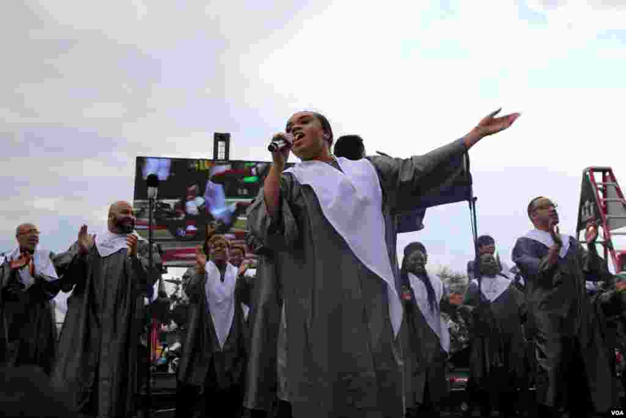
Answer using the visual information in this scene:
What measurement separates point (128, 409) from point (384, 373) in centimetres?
391

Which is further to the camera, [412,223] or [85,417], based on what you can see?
[412,223]

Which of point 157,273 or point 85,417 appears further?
point 157,273

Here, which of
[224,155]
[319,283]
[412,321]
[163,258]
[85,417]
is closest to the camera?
[85,417]

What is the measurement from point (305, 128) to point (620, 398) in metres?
6.64

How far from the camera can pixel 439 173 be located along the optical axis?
3887 mm

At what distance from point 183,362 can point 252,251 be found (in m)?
3.65

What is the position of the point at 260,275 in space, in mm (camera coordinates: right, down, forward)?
(-456, 575, 6473)

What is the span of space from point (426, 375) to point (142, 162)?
13142 mm

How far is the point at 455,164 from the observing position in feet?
12.8

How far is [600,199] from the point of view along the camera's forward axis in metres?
9.89

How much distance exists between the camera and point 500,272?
1033cm

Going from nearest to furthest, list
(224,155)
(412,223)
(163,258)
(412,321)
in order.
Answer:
(412,223), (412,321), (163,258), (224,155)

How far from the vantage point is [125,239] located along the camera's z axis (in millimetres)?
7090

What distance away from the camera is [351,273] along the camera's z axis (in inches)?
145

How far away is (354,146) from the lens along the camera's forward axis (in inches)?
227

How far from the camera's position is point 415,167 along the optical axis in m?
3.90

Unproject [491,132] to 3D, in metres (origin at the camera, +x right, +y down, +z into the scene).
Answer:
(0.93, -0.40, 3.87)

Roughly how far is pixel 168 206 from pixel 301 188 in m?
16.1

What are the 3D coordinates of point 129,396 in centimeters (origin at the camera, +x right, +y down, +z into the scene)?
(-166, 170, 674)

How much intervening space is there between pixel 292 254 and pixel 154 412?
684 cm

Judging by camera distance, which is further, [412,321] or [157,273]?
[412,321]

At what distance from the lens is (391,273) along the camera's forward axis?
3.76 m
